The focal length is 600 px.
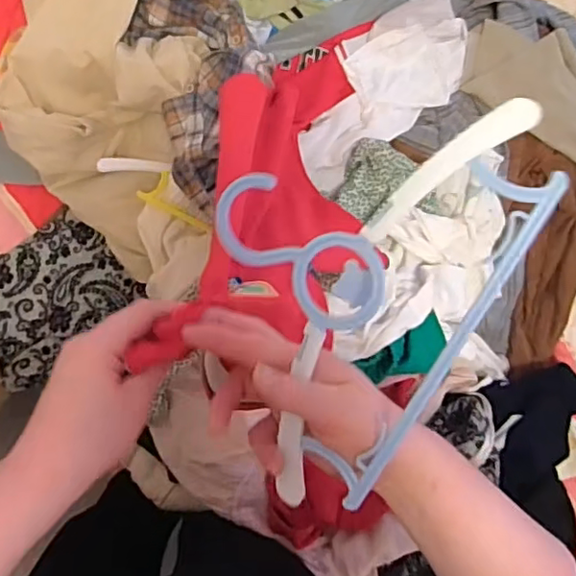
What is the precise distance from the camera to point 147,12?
74.7cm

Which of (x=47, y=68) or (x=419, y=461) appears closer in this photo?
(x=419, y=461)

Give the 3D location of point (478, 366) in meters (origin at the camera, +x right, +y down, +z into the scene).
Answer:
(0.259, 0.097, 0.821)

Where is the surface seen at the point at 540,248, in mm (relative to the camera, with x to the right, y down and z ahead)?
(383, -67, 885)

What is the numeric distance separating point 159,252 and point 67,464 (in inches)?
16.09

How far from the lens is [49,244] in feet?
2.691

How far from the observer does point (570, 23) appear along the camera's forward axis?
2.766 ft

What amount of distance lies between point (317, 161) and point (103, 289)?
335mm

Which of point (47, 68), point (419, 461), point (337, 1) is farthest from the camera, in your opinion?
point (337, 1)

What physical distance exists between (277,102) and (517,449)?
1.731 feet

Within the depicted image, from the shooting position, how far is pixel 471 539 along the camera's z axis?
1.262 feet

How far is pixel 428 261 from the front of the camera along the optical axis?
2.659 feet

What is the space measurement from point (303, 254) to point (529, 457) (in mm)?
574

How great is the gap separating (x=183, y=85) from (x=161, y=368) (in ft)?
1.393

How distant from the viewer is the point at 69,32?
28.47 inches

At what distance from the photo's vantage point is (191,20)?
2.406ft

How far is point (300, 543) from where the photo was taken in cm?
72.1

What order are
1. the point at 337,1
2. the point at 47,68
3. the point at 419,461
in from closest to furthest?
the point at 419,461 < the point at 47,68 < the point at 337,1

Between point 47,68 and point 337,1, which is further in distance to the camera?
point 337,1

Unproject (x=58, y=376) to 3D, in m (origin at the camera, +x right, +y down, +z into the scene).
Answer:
(-0.141, 0.050, 0.388)

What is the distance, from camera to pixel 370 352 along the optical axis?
2.345 ft

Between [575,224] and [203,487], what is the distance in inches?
24.87
